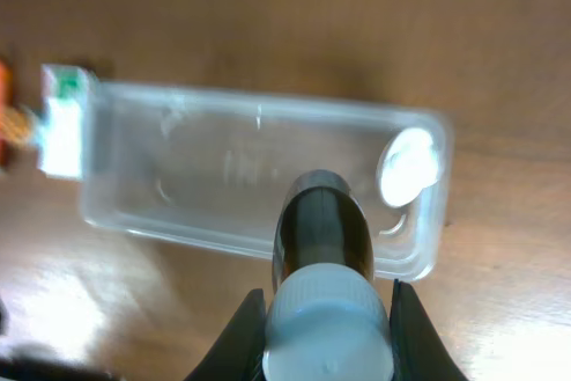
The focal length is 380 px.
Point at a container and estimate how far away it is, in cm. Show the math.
Position in the image: (199, 154)
Opposite edges: (252, 255), (272, 96)
Apparent span = sqrt((272 - 252)**2 + (255 - 96)**2) = 160 px
Real span ~ 17.6 cm
Depth = focal length * real span / apparent span = 380 * 17.6 / 160 = 41.8 cm
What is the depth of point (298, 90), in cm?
39.7
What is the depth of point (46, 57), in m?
0.457
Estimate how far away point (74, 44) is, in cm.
44.9
